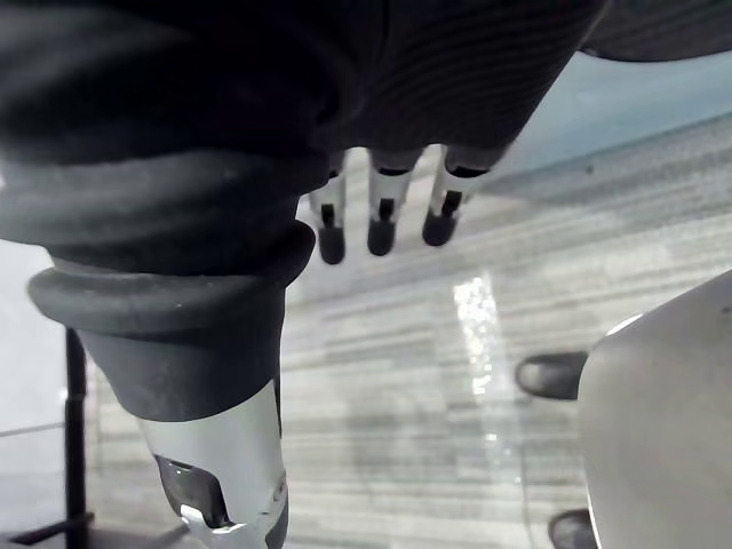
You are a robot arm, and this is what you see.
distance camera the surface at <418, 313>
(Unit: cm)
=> I'd say 61.7 cm.
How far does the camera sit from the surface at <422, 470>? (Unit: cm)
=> 58.7 cm or so.
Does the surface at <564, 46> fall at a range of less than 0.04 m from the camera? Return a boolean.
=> False
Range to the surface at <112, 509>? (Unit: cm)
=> About 89.9 cm.
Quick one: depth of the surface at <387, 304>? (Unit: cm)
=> Maybe 64.3 cm.
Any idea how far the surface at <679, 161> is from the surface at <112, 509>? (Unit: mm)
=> About 1396 mm apart.
